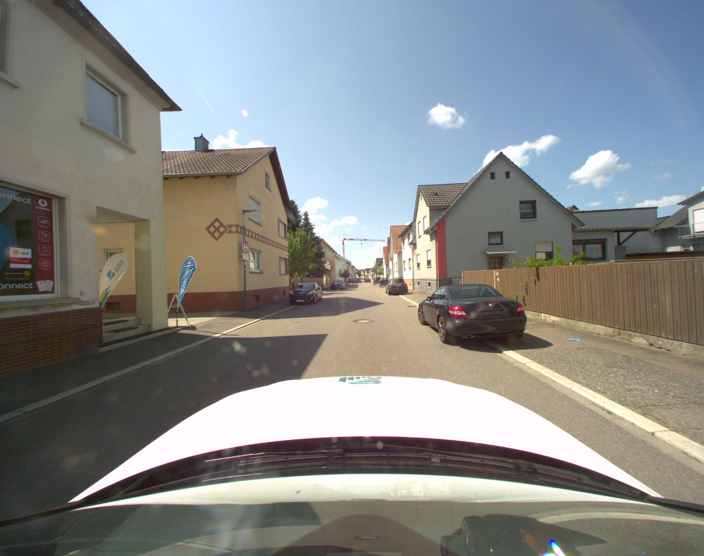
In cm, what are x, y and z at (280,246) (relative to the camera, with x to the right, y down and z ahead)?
(-575, -227, 1990)

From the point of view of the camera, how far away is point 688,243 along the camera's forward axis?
23746mm

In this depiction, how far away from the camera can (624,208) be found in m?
26.3

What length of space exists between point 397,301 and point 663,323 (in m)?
12.5

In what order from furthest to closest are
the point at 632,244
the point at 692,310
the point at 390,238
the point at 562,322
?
1. the point at 390,238
2. the point at 632,244
3. the point at 562,322
4. the point at 692,310

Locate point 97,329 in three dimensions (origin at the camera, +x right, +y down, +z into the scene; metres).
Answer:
(-5.77, 1.17, 5.85)

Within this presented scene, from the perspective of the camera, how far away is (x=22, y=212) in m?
7.74

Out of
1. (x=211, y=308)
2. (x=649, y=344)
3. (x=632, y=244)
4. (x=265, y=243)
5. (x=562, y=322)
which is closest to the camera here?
(x=649, y=344)

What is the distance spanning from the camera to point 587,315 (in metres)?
6.38

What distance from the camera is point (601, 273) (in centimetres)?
591

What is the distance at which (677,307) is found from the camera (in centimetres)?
451

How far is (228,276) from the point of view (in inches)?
495

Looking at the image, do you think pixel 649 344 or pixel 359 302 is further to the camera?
pixel 359 302

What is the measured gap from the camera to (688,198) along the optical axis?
23087mm

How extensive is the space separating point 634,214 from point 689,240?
4412 mm

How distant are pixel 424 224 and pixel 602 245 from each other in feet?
43.4

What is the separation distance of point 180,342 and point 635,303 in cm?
1023

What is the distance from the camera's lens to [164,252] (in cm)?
802

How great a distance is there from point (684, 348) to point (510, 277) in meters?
5.39

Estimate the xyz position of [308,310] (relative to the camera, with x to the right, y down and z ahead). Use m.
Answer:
(-2.41, 1.69, 13.13)

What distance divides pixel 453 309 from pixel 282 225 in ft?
59.0

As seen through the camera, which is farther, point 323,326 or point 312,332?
point 323,326

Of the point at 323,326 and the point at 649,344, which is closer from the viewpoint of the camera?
the point at 649,344
